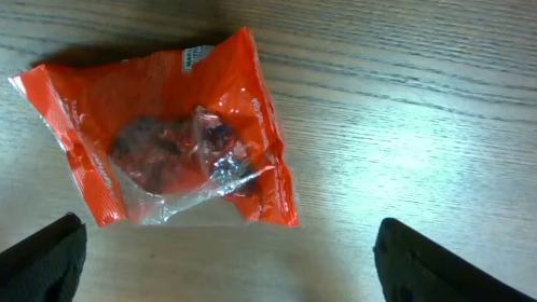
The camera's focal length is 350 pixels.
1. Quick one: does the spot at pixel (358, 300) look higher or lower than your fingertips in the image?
lower
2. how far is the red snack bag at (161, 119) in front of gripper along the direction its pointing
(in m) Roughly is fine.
0.08
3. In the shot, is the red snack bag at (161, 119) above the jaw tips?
yes
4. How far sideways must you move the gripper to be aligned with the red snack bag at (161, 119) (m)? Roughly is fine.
0.03 left
